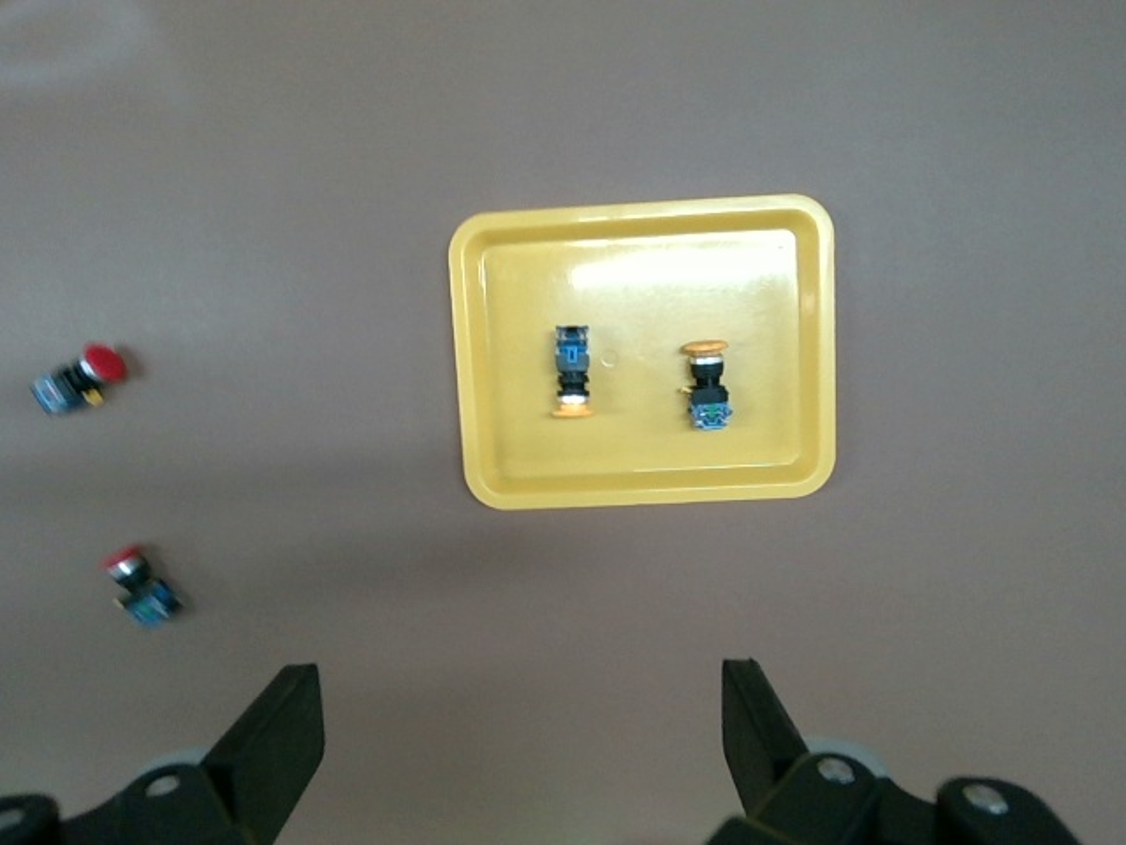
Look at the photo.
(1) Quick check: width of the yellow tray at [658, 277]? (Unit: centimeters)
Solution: Approx. 33.1cm.
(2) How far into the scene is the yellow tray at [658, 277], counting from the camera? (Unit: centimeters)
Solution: Approx. 61.5cm.
